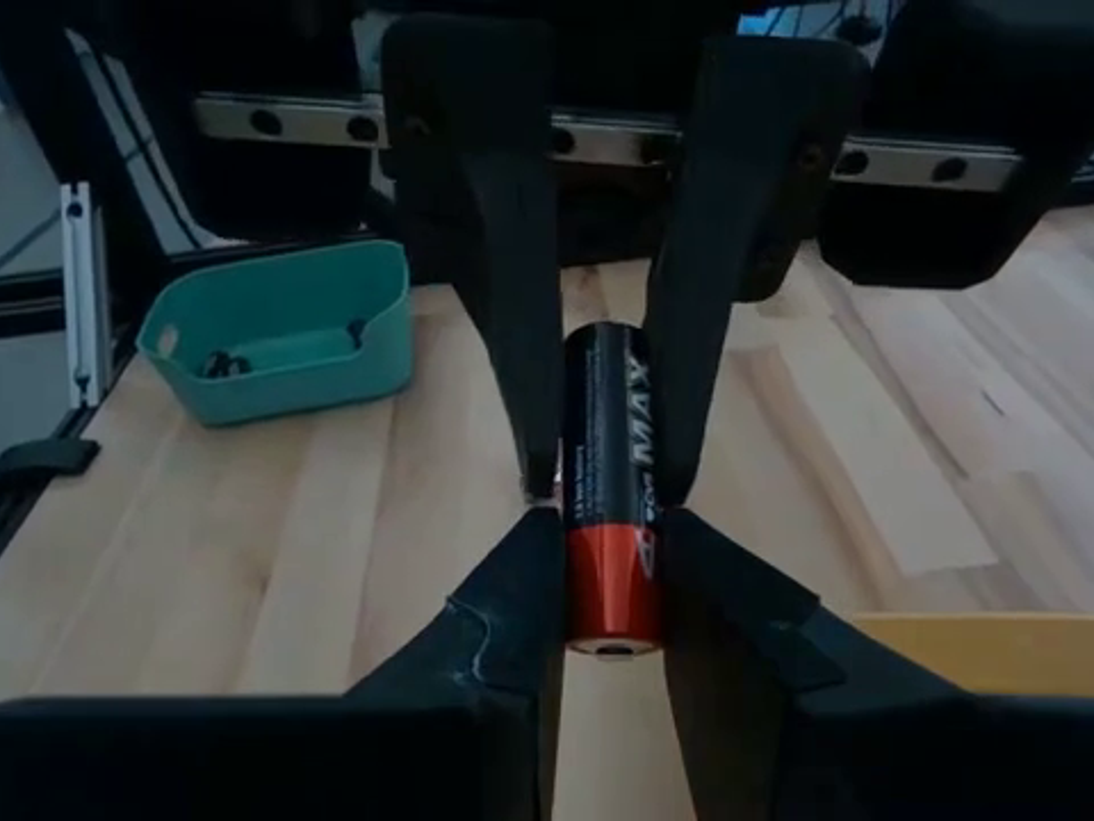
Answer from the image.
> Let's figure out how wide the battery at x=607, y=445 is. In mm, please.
12 mm
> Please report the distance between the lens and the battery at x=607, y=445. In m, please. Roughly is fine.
0.10 m
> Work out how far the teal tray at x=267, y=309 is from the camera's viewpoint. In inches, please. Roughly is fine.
19 in
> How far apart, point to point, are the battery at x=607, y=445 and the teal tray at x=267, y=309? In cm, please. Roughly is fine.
43 cm
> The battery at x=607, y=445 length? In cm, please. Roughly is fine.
5 cm
